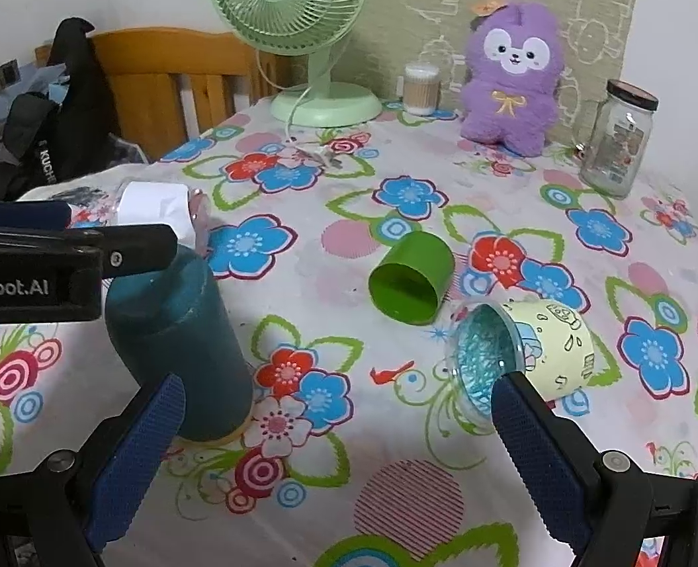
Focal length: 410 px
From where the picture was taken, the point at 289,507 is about 19.6 centimeters away.
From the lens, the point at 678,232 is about 39.5 centimeters away.
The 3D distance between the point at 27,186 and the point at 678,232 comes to 120.6 centimeters.
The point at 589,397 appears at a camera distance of 24.2 centimeters.
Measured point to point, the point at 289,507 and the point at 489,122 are 50.0 centimeters apart.
